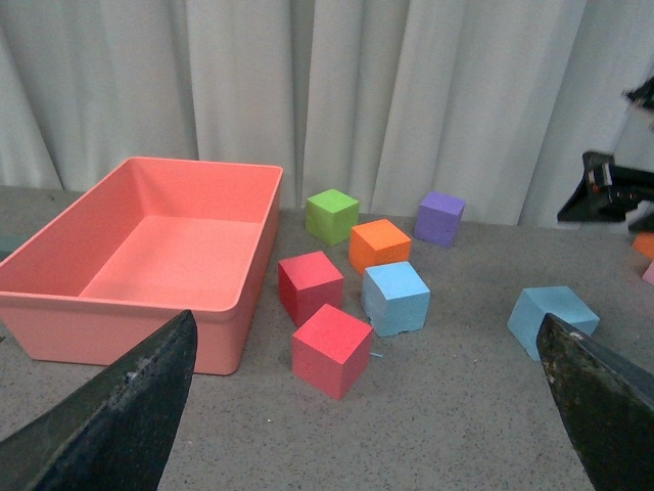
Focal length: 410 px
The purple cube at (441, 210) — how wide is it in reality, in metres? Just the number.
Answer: 0.064
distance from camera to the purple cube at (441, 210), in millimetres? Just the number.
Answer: 630
